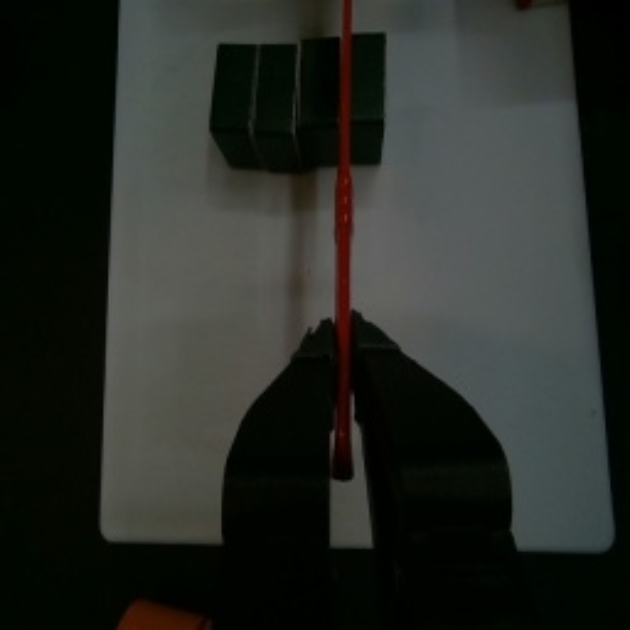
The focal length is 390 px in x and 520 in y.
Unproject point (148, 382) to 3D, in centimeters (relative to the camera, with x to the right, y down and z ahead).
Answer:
(-9.6, 2.9, 21.8)

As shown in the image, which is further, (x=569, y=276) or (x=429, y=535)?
(x=569, y=276)

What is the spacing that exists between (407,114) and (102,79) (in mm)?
188

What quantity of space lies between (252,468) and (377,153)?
0.162 m

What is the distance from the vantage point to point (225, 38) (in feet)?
0.759

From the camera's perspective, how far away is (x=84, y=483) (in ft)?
0.713

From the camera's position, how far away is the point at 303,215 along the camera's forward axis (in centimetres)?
21.7

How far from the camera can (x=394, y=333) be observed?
0.679ft

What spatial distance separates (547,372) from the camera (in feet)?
0.649

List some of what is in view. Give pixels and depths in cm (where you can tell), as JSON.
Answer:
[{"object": "roll", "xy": [296, 104], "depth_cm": 18.4}, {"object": "knife", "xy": [343, 173]}]

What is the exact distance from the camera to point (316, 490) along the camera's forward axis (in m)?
0.072

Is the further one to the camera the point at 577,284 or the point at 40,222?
the point at 40,222

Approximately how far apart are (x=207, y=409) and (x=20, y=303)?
5.04 inches

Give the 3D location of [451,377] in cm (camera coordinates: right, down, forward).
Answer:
(7.1, 2.4, 20.2)

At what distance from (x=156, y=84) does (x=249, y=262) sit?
10.4 centimetres

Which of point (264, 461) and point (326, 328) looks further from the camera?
point (326, 328)

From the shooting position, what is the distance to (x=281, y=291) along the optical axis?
215mm

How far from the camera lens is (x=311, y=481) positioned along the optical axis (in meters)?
0.072
